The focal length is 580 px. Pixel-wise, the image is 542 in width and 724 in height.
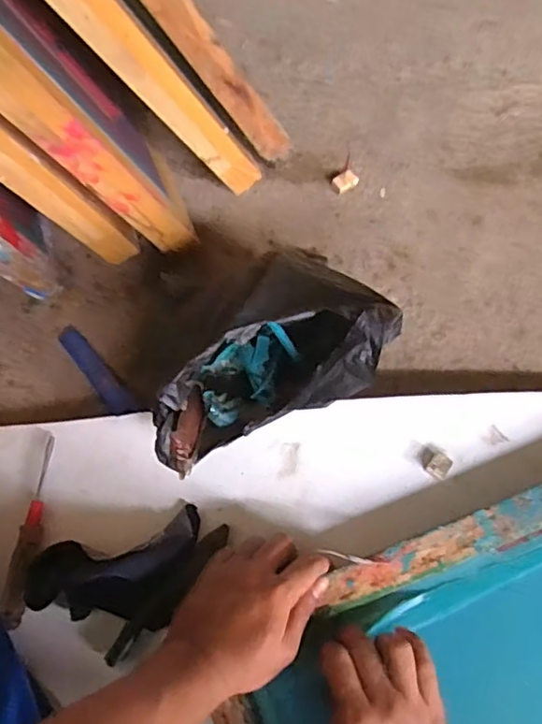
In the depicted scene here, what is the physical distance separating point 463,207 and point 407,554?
0.413 m

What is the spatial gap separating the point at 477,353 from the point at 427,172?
0.241 meters

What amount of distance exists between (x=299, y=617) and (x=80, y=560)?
0.665 ft

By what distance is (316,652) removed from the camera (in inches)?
19.74

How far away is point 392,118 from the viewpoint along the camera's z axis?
743 millimetres

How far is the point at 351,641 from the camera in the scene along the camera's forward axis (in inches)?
18.20

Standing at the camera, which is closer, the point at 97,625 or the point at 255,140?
the point at 97,625

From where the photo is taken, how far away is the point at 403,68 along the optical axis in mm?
773

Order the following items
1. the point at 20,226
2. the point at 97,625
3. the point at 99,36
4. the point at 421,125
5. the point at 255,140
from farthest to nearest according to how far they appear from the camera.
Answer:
1. the point at 421,125
2. the point at 255,140
3. the point at 20,226
4. the point at 97,625
5. the point at 99,36

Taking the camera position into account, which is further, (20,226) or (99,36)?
(20,226)

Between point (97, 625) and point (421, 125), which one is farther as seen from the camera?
point (421, 125)

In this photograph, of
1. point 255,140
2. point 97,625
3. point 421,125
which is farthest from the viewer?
point 421,125

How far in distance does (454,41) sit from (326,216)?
1.092 feet

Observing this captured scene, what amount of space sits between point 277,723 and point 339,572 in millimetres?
136

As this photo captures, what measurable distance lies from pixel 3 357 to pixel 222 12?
1.873 feet

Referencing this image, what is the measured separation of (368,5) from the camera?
817 millimetres

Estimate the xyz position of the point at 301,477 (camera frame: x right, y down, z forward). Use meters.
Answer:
(0.029, 0.111, 0.555)

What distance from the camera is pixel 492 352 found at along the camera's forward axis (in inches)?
24.32

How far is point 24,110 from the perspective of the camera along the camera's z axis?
1.439 feet

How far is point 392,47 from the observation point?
78.7 centimetres

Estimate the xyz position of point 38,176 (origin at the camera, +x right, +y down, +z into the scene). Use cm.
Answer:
(-21.2, -16.9, 52.8)

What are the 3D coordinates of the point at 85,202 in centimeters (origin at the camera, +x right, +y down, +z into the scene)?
(-18.5, -15.9, 57.7)

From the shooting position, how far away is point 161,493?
55.5 centimetres
